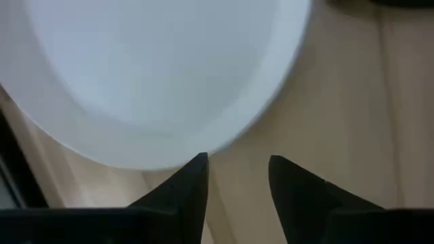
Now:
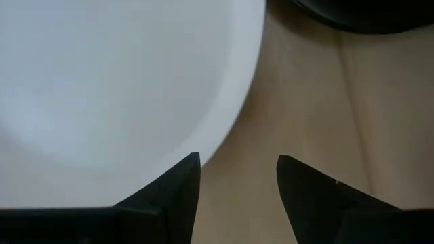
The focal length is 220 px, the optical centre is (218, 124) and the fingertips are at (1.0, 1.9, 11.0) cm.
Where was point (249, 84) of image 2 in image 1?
[289, 62]
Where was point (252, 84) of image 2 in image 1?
[293, 59]
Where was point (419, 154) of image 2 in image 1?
out of view
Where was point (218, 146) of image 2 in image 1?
[251, 119]
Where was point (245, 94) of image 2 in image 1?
[285, 71]
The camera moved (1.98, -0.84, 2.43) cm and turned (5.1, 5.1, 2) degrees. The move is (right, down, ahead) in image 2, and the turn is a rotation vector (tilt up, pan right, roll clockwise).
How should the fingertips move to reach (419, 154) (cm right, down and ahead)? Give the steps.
In image 1: out of view, so can't triangulate
Depth ≈ 14.9 cm
Right of the camera ≈ 13.8 cm
Down from the camera ≈ 2.1 cm
From the fingertips = (right, down, depth) - fingertips = (13.8, 2.1, 14.9) - (1.0, 1.9, 11.0) = (12.8, 0.2, 3.9) cm
Is that point where the fingertips would close? no
